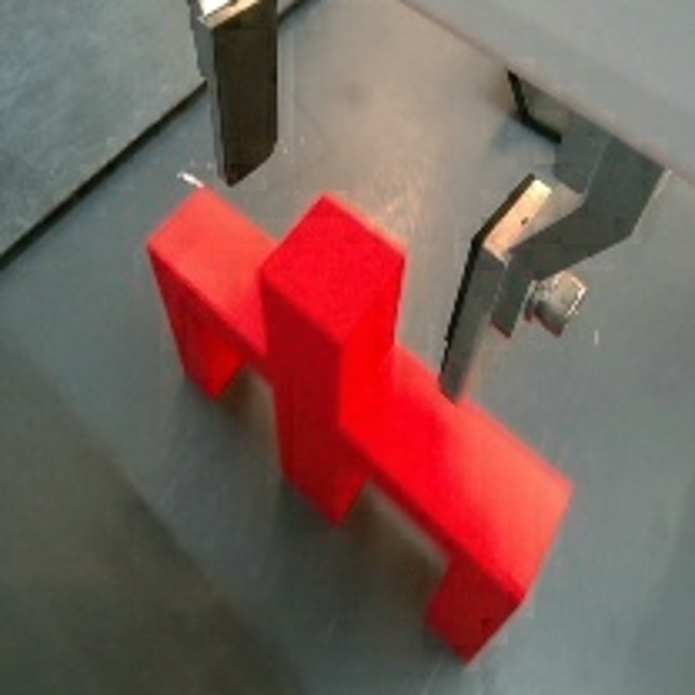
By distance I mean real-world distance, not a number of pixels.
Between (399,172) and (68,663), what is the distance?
0.821 ft

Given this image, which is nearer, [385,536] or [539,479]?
[539,479]

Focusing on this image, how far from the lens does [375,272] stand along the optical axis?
146 mm

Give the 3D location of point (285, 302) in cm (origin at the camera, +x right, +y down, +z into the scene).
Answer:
(-1.7, -0.9, 14.3)

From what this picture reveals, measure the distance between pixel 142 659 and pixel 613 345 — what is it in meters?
0.232

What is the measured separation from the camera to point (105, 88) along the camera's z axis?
298 mm

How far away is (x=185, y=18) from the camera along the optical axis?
0.328 m

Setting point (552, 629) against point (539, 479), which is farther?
point (552, 629)

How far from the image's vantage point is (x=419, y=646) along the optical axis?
0.198m

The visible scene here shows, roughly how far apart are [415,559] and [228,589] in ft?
0.247

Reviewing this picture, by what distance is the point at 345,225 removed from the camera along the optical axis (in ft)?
0.500

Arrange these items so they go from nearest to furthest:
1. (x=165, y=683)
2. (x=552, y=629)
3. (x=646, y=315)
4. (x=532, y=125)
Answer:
(x=165, y=683)
(x=552, y=629)
(x=646, y=315)
(x=532, y=125)

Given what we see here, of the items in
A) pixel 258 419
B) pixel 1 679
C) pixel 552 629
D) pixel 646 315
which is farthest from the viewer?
pixel 646 315

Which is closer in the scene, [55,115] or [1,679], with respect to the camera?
[1,679]

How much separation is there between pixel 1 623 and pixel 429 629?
0.144 meters

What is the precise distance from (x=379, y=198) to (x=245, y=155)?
15.2 centimetres

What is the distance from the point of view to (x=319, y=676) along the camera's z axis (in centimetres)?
19.1

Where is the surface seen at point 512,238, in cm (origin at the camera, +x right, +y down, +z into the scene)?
(3.2, -1.6, 10.4)

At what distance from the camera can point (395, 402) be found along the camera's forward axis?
0.546 feet

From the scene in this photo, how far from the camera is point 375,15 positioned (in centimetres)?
38.6

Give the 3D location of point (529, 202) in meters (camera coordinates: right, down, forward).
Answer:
(0.037, -0.022, 0.108)

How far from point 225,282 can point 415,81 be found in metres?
0.221

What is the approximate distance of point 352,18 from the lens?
1.259 ft
